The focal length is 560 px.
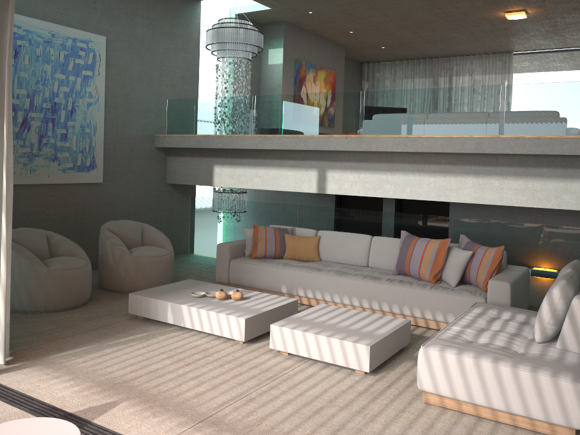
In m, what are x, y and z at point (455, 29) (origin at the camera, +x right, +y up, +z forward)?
(3.25, 3.68, 10.89)

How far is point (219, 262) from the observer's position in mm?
6995

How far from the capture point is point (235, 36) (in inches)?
389

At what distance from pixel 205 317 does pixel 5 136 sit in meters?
2.27

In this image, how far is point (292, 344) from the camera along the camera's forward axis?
185 inches

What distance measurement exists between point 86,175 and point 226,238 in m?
2.46

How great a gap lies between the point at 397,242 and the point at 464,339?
2.57 m

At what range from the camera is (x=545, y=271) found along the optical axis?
6.66 m

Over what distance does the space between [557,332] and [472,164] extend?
2.77 m

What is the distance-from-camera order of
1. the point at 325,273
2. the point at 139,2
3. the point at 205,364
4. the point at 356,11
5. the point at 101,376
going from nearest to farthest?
the point at 101,376
the point at 205,364
the point at 325,273
the point at 139,2
the point at 356,11

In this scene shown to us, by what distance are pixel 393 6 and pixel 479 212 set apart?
3.83m

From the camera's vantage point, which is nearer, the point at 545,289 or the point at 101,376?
the point at 101,376

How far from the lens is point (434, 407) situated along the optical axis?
3.91 meters

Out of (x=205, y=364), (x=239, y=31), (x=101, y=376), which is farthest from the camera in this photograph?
(x=239, y=31)

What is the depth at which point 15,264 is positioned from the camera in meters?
5.68

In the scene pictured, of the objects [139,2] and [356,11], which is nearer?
[139,2]

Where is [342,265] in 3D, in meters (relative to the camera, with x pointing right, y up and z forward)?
(0.63, -0.57, 6.84)

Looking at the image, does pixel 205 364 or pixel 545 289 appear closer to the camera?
pixel 205 364

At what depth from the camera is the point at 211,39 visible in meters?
9.26

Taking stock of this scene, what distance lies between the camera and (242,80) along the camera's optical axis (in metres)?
9.78

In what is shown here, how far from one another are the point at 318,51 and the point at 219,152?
181 inches

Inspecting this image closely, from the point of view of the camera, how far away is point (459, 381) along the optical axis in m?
3.77

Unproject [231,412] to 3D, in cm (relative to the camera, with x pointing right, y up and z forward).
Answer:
(-38, -125, 371)
